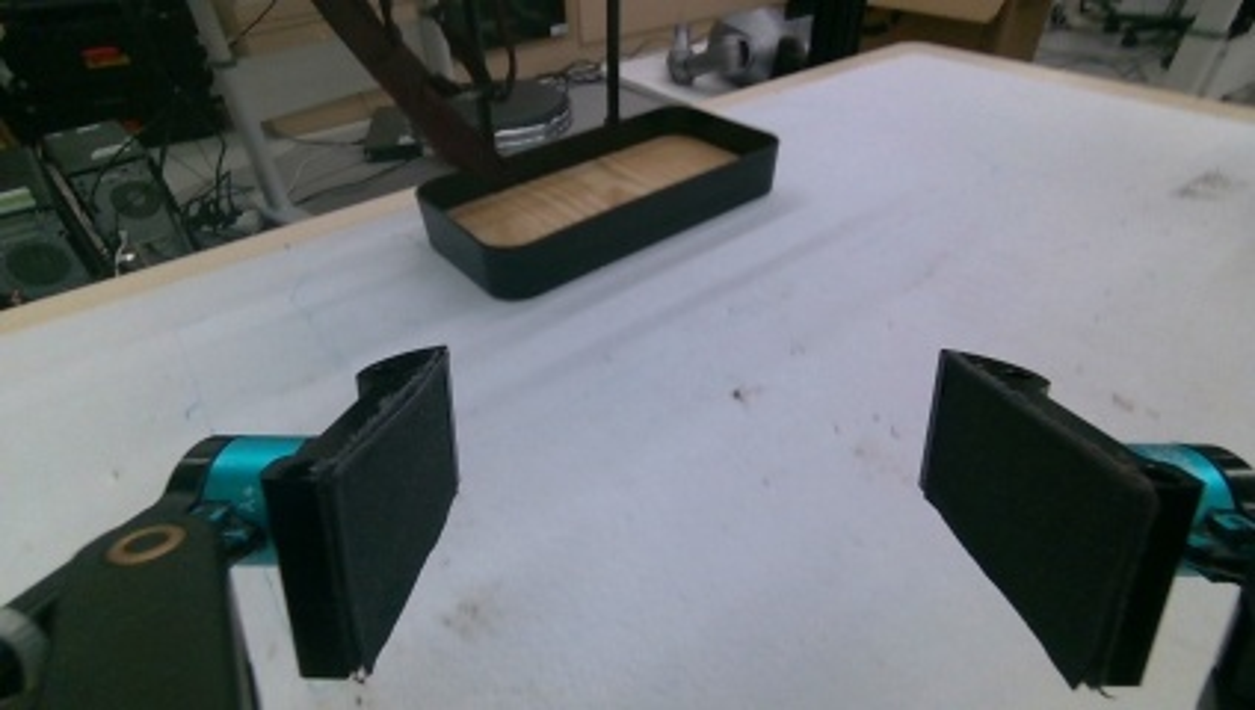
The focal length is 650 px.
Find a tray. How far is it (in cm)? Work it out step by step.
Position in the image: (611, 187)
Opposite edges: (440, 251), (775, 145)
Span in pixels = √((775 - 440)² + (251 - 145)²) = 351 px
Physical span ≈ 19.9 cm
Distance from the camera = focal length × physical span / span in pixels = 650 × 19.9 / 351 = 36.9 cm
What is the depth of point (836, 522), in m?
0.207
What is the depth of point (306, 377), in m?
0.271
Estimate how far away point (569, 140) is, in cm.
40.3
